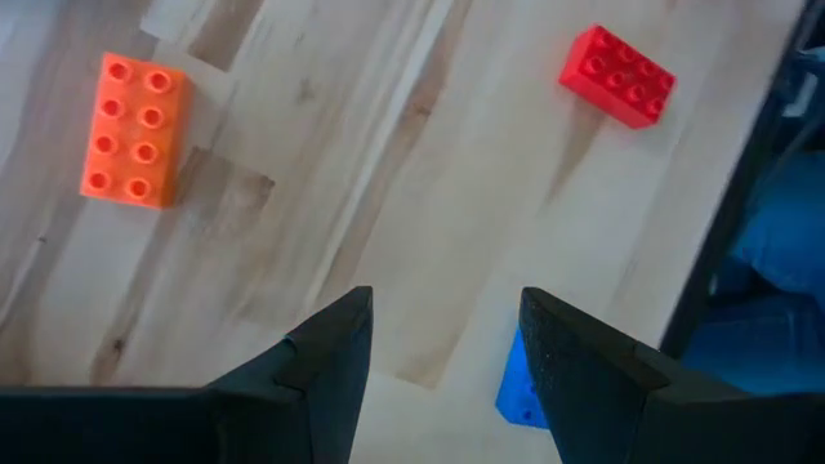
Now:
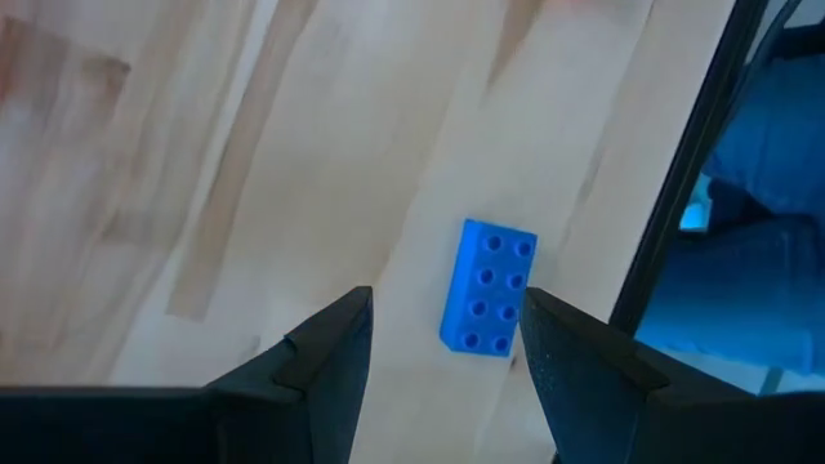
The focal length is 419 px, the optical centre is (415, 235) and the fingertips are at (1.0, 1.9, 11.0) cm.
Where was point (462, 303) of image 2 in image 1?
[520, 381]
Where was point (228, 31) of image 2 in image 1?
[351, 156]
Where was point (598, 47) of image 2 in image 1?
[639, 165]
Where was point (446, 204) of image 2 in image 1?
[508, 290]
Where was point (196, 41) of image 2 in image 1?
[326, 164]
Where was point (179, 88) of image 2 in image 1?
[310, 199]
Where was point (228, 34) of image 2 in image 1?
[351, 158]
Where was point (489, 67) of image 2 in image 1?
[549, 185]
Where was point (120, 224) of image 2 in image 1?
[254, 307]
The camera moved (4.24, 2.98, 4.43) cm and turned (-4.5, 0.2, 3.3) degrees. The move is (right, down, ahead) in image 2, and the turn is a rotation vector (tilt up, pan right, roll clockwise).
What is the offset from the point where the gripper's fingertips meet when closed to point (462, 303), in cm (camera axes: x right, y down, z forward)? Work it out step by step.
Match in image 1: (520, 381)
Lens distortion: small
With the camera's turn undone = (520, 381) rotated by (4.5, -0.2, -3.3) degrees = (523, 339)
Parallax in x = 523 - 462 = 61 px
Pixels from centre = 523 - 415 = 108 px
Depth = (focal length × move right - pixels from centre × move ahead) / parallax = (419 × 4.24 - 108 × 4.43) / 61 = (1776.56 - 478.44) / 61 = 1298.12 / 61 = 21.3 cm
Right of the camera = (x - centre x) × depth / focal length = (462 - 415) × 21.3 / 419 = 2.4 cm
Down from the camera = (y - centre y) × depth / focal length = (303 - 235) × 21.3 / 419 = 3.5 cm
Offset = (right, down, depth) - fingertips = (2.4, 3.5, 21.3) - (1.0, 1.9, 11.0) = (1.4, 1.6, 10.3) cm
Between the fingers? no
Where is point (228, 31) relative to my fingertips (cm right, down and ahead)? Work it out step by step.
Match in image 1: (351, 156)
Lens distortion: small
With the camera's turn undone = (351, 156) rotated by (4.5, -0.2, -3.3) degrees = (343, 125)
Parallax in x = 343 - 228 = 115 px
Pixels from centre = 343 - 415 = -72 px
Depth = (focal length × move right - pixels from centre × move ahead) / parallax = (419 × 4.24 - (-72) × 4.43) / 115 = (1776.56 - (-318.96)) / 115 = 2095.52 / 115 = 18.2 cm
Right of the camera = (x - centre x) × depth / focal length = (228 - 415) × 18.2 / 419 = -8.1 cm
Down from the camera = (y - centre y) × depth / focal length = (31 - 235) × 18.2 / 419 = -8.9 cm
Offset = (right, down, depth) - fingertips = (-8.1, -8.9, 18.2) - (1.0, 1.9, 11.0) = (-9.1, -10.8, 7.2) cm
Between the fingers? no
